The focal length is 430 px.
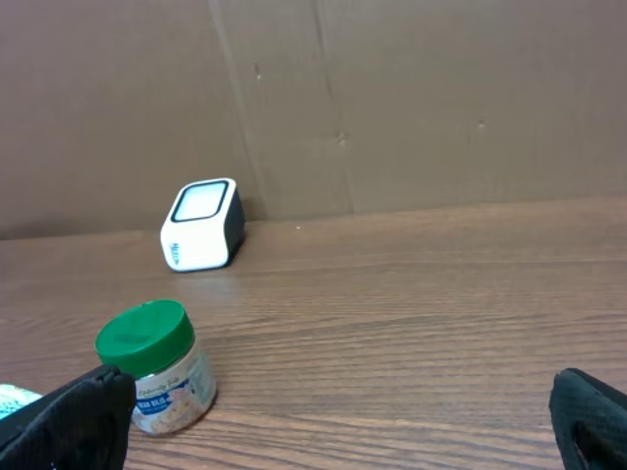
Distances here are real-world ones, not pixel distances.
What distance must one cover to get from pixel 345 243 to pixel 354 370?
240 millimetres

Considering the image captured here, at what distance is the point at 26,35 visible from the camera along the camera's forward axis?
27.34 inches

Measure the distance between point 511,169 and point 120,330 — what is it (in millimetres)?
499

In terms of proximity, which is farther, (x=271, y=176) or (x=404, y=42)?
(x=271, y=176)

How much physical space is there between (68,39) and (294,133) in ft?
1.24

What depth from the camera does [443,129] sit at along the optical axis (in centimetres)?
56.1

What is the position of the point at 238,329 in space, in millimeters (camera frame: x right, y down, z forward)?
(-76, 98, 445)

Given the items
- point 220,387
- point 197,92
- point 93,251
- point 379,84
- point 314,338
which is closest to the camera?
point 220,387

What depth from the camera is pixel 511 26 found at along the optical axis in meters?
0.48

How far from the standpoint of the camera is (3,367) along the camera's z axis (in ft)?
1.57

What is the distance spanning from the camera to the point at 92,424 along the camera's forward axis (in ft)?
0.28

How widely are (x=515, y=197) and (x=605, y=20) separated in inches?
9.18

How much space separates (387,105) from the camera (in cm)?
56.9

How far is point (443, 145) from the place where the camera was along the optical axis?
0.57 m

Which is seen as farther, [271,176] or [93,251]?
[93,251]

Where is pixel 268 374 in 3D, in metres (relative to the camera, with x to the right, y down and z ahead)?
(-0.038, 0.121, 0.374)

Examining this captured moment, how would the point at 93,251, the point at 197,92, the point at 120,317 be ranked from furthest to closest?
the point at 93,251, the point at 197,92, the point at 120,317

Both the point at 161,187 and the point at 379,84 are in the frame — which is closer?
the point at 379,84

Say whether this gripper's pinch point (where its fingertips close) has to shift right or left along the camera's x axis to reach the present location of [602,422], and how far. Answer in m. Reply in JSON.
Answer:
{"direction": "right", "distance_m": 0.044}

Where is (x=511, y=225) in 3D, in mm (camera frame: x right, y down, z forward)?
(252, -12, 517)

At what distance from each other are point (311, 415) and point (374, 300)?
0.15 meters

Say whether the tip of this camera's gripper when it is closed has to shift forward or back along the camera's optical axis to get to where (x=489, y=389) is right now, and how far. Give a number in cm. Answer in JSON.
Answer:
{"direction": "forward", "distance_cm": 20.9}

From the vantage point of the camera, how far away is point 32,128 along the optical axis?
0.78 m

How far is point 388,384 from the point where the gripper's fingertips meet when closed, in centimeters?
25.8

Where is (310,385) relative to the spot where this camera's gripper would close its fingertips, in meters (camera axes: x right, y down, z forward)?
(-0.010, 0.090, 0.256)

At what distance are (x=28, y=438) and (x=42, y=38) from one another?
79.6 cm

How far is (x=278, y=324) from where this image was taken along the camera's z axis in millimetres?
436
